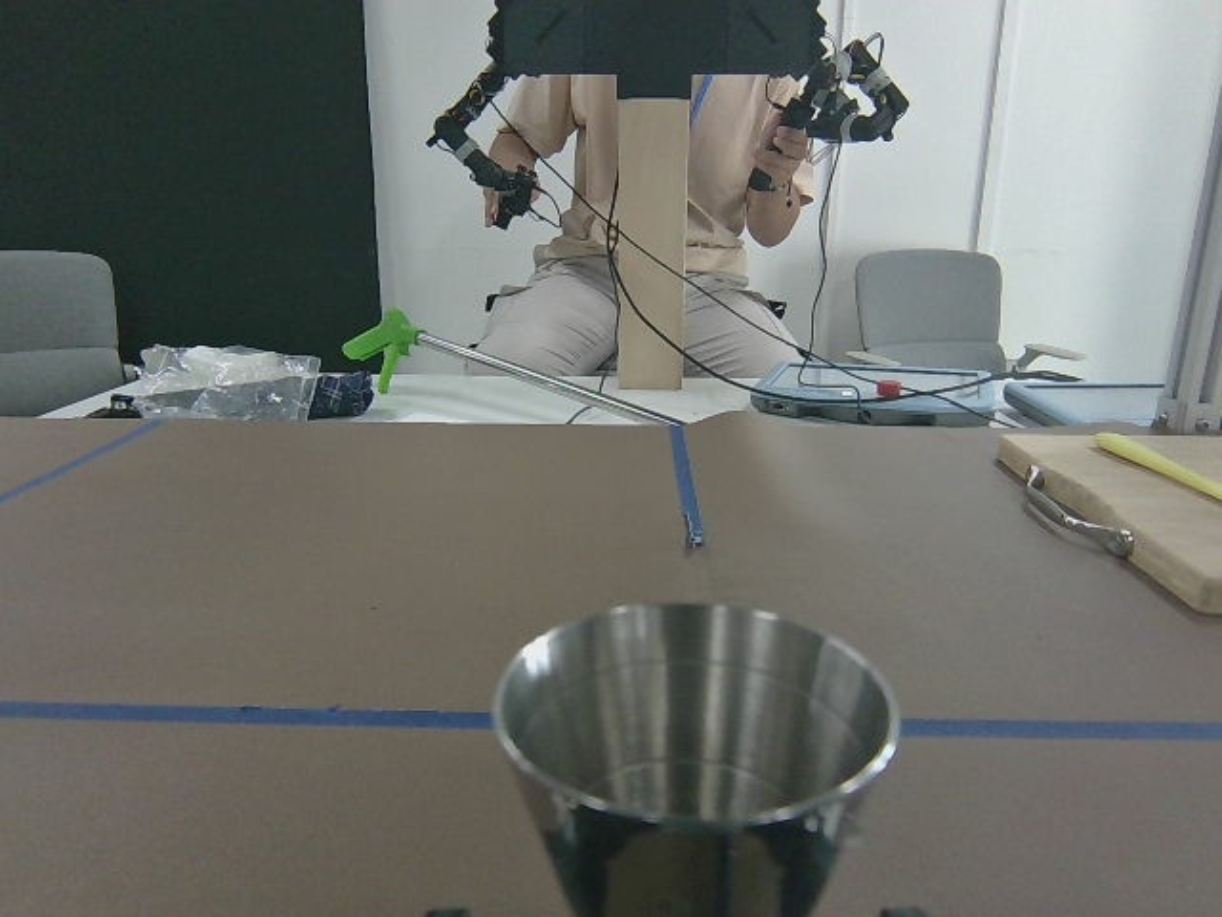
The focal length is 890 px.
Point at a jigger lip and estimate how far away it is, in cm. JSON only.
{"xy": [575, 797], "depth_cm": 10.0}
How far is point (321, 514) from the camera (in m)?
0.496
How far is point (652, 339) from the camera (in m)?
1.261
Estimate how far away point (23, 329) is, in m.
2.166
